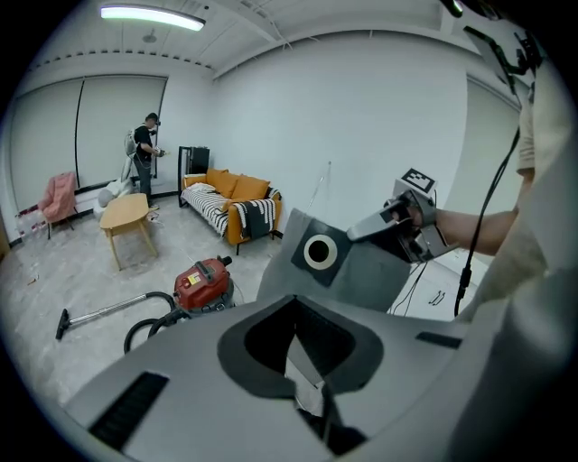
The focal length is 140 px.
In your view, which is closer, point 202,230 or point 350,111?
point 350,111

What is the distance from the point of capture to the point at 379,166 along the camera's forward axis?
1017 mm

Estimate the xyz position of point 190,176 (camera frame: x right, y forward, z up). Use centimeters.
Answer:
(-167.6, 185.8, 89.3)

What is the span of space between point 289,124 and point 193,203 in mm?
1641

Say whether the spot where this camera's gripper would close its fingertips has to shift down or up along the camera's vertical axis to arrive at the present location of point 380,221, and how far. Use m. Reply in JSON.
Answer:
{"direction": "up", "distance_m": 0.067}

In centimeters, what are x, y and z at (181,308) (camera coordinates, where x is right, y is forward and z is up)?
(-52.4, 49.4, -37.1)

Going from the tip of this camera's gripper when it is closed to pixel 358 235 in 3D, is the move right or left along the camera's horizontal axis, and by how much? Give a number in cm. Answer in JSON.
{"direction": "right", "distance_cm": 9.3}

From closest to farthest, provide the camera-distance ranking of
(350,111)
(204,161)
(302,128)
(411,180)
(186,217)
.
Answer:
1. (411,180)
2. (350,111)
3. (302,128)
4. (186,217)
5. (204,161)

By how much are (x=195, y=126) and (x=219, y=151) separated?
3.036ft

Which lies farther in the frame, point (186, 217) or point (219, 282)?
point (186, 217)

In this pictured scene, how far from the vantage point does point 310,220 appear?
0.852ft

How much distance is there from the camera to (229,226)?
1.203 metres

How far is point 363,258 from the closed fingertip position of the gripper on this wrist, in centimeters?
12.9

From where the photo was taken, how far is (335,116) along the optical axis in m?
1.081

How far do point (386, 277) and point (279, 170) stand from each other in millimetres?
1678

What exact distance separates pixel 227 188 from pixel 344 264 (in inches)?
77.88

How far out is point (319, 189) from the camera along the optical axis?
1394mm

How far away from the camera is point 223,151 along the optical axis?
216.5cm

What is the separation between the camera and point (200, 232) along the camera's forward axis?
62.51 inches

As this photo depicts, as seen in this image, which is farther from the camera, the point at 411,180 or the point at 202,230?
the point at 202,230

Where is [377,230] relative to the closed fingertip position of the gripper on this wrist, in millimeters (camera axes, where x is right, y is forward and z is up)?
(119, 73, 53)

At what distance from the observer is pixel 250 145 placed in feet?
5.783

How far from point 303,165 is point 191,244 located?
5.062ft

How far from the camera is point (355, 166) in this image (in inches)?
44.70

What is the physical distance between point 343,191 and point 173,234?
2044 millimetres

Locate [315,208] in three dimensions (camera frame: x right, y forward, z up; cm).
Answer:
(26.0, 148.1, 23.9)

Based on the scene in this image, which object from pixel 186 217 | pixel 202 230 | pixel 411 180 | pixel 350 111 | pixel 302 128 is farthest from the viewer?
pixel 186 217
